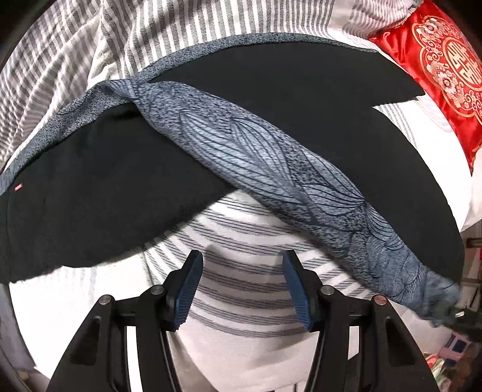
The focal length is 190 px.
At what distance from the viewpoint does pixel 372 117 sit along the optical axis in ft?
0.45

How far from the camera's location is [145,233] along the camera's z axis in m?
0.12

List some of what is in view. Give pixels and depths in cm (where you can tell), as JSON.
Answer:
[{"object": "bedsheet", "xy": [241, 289], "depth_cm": 11.4}, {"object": "cushion", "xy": [445, 75]}, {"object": "pants", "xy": [286, 99], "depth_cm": 13.3}]

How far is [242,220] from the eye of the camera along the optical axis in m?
0.12

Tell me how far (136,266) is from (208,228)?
0.07m

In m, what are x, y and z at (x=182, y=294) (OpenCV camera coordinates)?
(-0.024, 0.039, 0.071)

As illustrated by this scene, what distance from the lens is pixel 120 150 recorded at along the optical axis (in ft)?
0.40

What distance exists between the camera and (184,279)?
0.08 meters

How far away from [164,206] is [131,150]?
5.6 cm

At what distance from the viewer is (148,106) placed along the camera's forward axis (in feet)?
0.38

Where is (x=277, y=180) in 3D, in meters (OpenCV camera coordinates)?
(0.023, -0.014, 0.110)

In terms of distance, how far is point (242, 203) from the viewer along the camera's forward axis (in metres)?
0.12

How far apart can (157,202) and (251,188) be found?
2.46 inches

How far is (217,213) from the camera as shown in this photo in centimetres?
12.0

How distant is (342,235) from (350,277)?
0.04m
